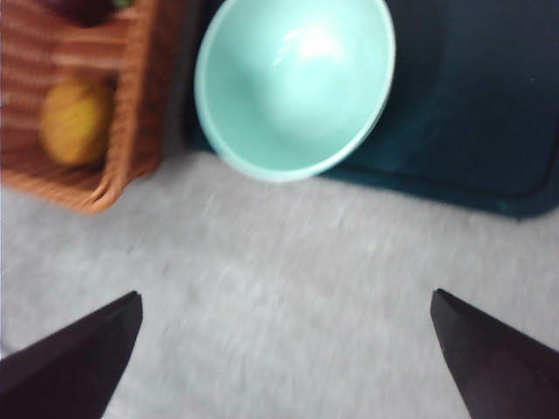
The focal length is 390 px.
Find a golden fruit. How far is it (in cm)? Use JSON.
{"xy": [77, 120], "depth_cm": 30.6}
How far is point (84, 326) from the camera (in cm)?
9.8
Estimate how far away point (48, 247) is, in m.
0.40
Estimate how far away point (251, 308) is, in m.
0.30
